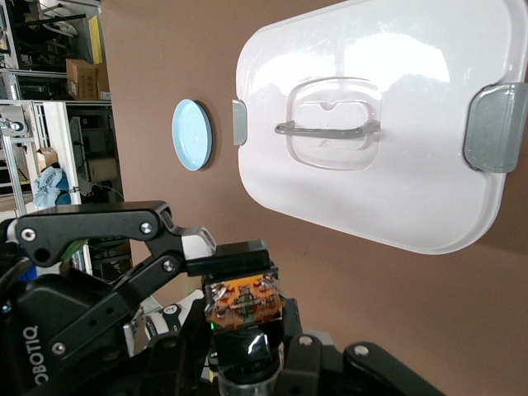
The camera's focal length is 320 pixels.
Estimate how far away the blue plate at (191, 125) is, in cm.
83.4
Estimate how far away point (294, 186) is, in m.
0.41
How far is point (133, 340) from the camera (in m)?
0.15
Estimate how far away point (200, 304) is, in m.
0.15
